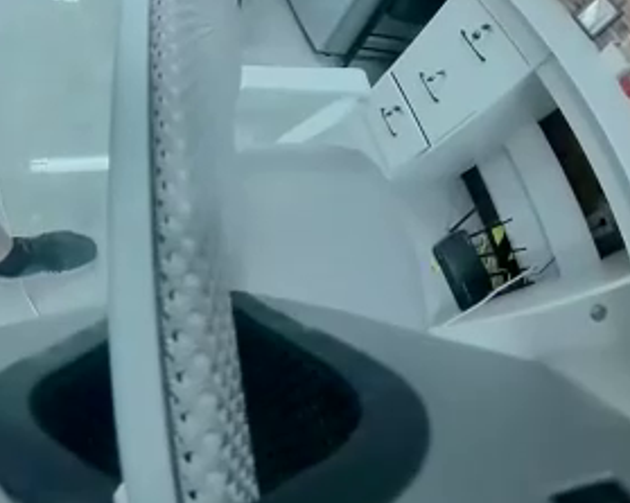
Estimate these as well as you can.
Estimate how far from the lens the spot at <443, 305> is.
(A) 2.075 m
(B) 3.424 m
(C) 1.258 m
(C)

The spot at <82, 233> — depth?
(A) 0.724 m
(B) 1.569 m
(A)

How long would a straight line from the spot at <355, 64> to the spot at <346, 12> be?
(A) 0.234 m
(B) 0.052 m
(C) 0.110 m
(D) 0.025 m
(A)

